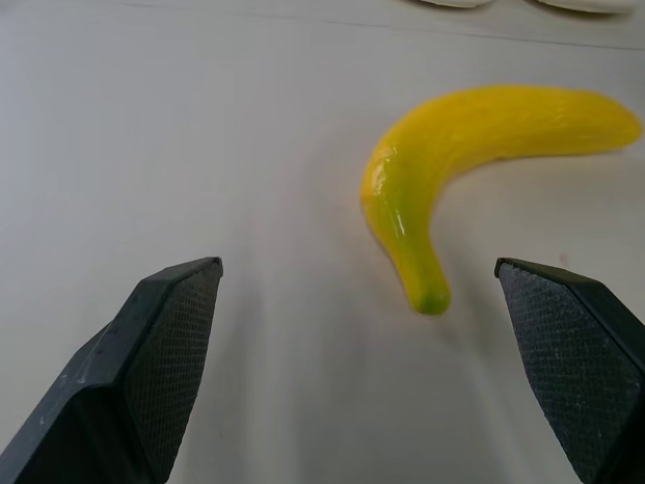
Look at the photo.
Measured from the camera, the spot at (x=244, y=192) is 162 millimetres away.
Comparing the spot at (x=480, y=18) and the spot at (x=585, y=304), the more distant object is the spot at (x=480, y=18).
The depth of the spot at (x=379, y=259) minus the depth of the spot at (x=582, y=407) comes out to 77 millimetres.
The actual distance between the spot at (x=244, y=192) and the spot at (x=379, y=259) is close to 59 millimetres.
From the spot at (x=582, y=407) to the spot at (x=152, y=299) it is 75 millimetres.
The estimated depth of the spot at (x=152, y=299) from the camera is 70 millimetres.
